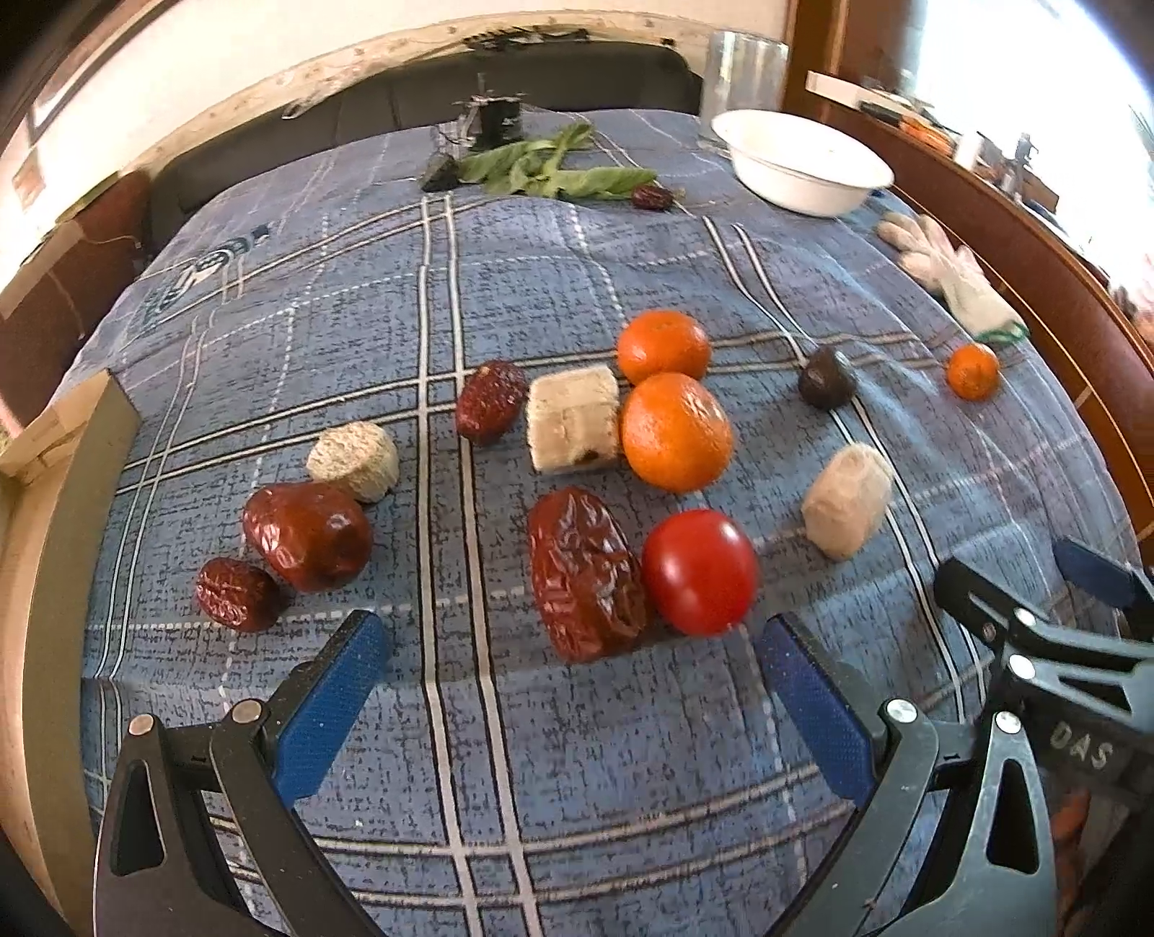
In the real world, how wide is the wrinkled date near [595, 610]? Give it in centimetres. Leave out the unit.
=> 2.4
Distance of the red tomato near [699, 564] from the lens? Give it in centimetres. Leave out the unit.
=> 9.4
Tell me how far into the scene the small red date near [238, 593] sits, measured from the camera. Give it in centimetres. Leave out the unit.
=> 9.5
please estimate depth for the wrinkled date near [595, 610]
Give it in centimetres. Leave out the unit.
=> 9.1
